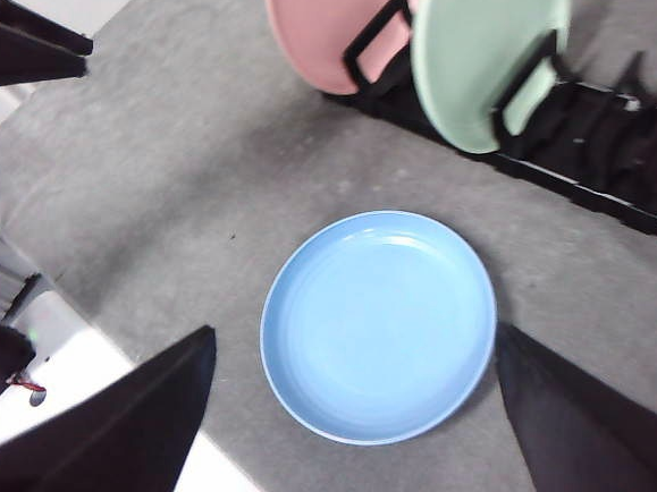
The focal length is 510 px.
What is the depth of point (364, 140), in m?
0.55
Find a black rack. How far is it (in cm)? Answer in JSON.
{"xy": [624, 154], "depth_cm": 43.2}
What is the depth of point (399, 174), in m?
0.52
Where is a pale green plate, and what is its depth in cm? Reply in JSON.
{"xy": [490, 1], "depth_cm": 42.7}
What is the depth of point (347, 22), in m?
0.54
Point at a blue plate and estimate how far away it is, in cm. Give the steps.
Position in the image: (380, 316)
Opposite edges: (378, 212), (378, 443)
Size in pixels = 443 − 212 = 231 px
Real size ≈ 19.5 cm
Depth = focal length × real size / size in pixels = 510 × 19.5 / 231 = 43.1 cm
